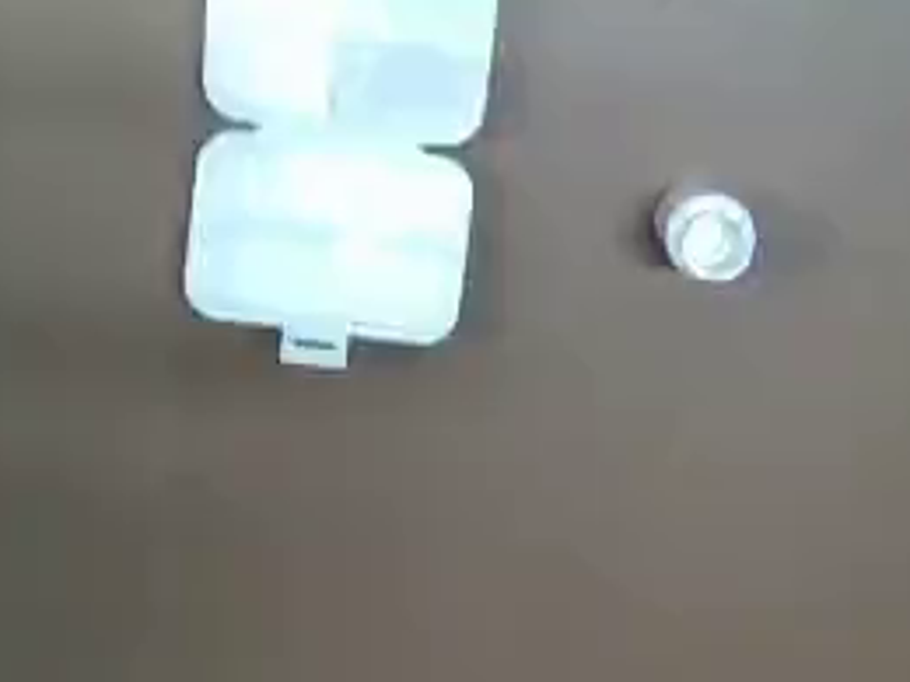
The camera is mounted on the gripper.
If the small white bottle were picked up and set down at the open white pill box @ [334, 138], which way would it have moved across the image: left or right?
Left

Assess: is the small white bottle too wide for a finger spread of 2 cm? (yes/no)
Yes

